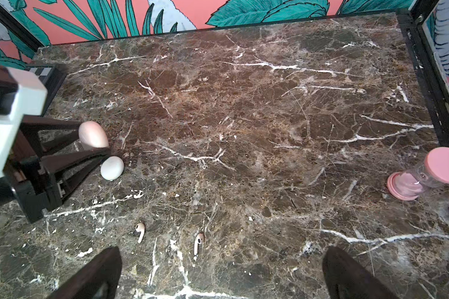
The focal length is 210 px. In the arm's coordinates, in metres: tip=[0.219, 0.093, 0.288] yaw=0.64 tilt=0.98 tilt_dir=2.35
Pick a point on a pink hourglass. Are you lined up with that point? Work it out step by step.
Pink hourglass: at (445, 167)
Spot straight below the gripper: (253, 259)
Offset right in the picture ≈ 0.248 m
Offset up in the picture ≈ 0.092 m
Picture right, in the arm's axes = (cos(yaw), sin(yaw)) = (cos(0.64), sin(0.64)) = (0.802, 0.597)
Picture up, in the arm's axes = (-sin(yaw), cos(yaw)) = (-0.597, 0.802)
Move = offset right × picture right + offset up × picture up = 0.248 × (0.802, 0.597) + 0.092 × (-0.597, 0.802) = (0.144, 0.222) m
New position = tip + move = (0.219, 0.093) + (0.144, 0.222) = (0.363, 0.315) m
Length of the move = √(0.144² + 0.222²) = 0.265 m
Lined up (within 0.02 m)? 0.265 ≥ 0.02, so no
